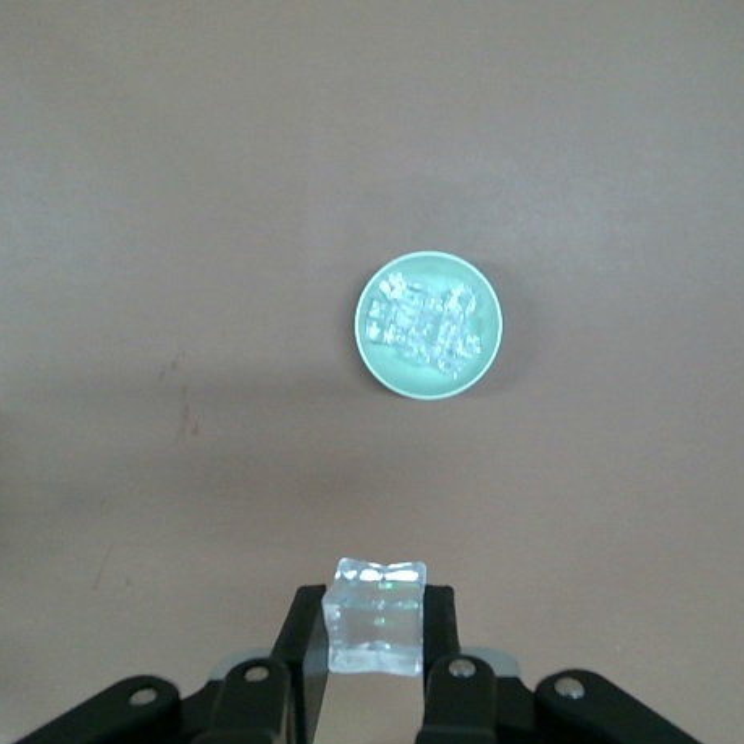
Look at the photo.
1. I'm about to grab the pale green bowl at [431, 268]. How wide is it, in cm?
Probably around 13.5 cm.
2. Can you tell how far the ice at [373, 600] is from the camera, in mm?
Estimated at 151 mm.
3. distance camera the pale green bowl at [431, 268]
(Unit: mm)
594 mm or so.
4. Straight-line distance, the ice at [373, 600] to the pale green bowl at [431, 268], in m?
It's about 0.474 m.
